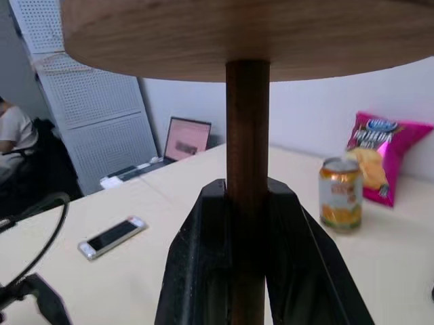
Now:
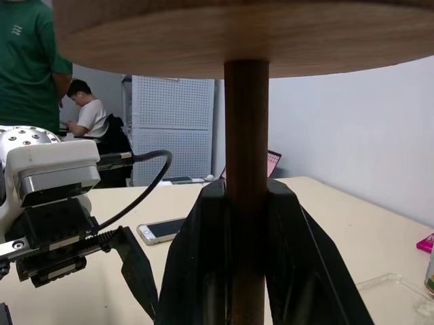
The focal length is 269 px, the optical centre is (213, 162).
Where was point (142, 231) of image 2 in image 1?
[83, 249]
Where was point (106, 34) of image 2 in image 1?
on the gripper
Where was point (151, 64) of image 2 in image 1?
on the gripper
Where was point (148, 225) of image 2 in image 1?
[88, 241]
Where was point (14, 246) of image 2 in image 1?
out of view
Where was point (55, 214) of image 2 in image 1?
out of view
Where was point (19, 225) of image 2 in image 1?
out of view
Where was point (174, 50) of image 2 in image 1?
on the gripper
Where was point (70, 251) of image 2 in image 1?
out of view
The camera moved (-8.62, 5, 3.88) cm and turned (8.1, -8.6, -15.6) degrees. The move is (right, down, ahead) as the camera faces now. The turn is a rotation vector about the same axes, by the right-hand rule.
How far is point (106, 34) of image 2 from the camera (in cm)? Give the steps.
Match in image 1: it moves with the camera, so can't triangulate
Depth by eye ~ 5.3 cm
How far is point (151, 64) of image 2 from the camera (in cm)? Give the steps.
Match in image 1: it moves with the camera, so can't triangulate
Depth by eye ~ 7.9 cm
